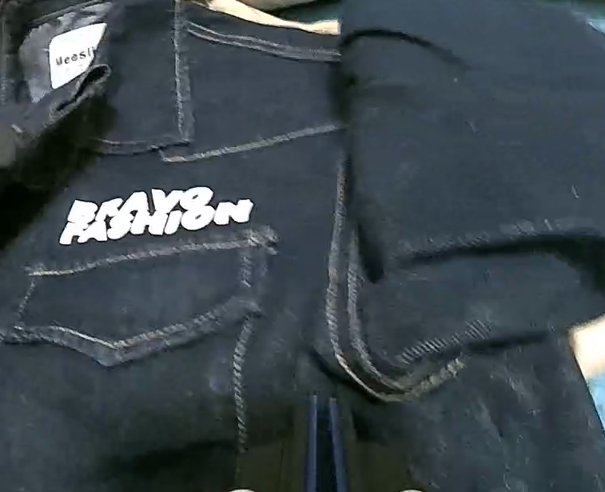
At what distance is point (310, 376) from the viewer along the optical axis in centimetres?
15.8

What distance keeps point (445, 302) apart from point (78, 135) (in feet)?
0.688

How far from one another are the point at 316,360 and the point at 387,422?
34 millimetres

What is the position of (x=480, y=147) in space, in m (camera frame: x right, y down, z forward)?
(0.067, -0.038, 0.177)

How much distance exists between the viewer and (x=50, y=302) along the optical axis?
207 millimetres

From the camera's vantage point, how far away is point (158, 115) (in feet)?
0.906

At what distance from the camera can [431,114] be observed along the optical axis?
0.195 m

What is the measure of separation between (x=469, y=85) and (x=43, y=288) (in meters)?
0.216

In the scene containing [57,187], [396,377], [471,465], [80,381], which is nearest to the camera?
[471,465]

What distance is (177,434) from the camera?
0.512 ft

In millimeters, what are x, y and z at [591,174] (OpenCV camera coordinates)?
(103, -28, 154)

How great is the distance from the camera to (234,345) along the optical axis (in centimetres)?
17.4

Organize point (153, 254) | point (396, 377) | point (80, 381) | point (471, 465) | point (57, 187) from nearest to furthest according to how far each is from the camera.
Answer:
1. point (471, 465)
2. point (396, 377)
3. point (80, 381)
4. point (153, 254)
5. point (57, 187)

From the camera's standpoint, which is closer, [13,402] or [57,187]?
[13,402]

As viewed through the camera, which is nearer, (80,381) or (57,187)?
(80,381)

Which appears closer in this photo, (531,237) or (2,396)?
(531,237)

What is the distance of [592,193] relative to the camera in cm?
14.9

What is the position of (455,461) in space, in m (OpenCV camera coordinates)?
(0.043, 0.060, 0.124)

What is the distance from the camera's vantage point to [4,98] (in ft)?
0.960

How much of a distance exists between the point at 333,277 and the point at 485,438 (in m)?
0.080

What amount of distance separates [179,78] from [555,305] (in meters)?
0.250

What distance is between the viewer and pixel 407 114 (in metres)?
0.198

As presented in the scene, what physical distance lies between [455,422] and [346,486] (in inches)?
2.44
